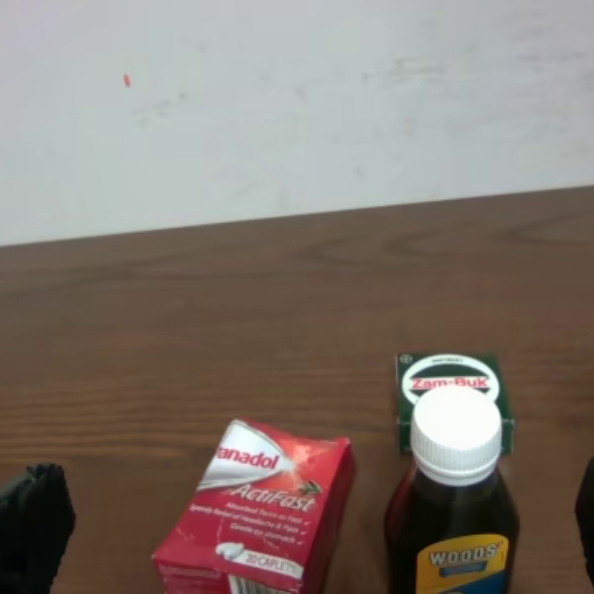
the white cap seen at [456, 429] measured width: 2.9 cm
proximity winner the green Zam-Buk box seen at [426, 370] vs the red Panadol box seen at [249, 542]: the red Panadol box
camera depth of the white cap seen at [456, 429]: 17.7 cm
